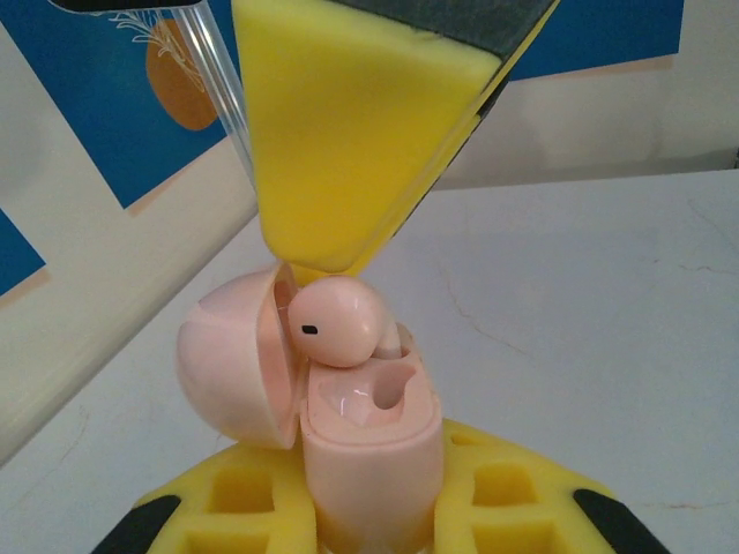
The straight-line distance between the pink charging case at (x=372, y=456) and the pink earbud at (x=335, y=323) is 2.0 centimeters.
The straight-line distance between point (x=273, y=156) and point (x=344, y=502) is 5.0 centimeters.
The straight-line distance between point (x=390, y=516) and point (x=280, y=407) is 2.3 centimeters.
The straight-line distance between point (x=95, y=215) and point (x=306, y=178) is 62.5 centimeters.
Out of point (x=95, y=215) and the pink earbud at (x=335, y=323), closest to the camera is the pink earbud at (x=335, y=323).
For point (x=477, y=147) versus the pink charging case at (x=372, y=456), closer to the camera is the pink charging case at (x=372, y=456).
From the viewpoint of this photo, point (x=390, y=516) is 6.6 centimeters away.
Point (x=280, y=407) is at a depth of 6.8 centimeters.
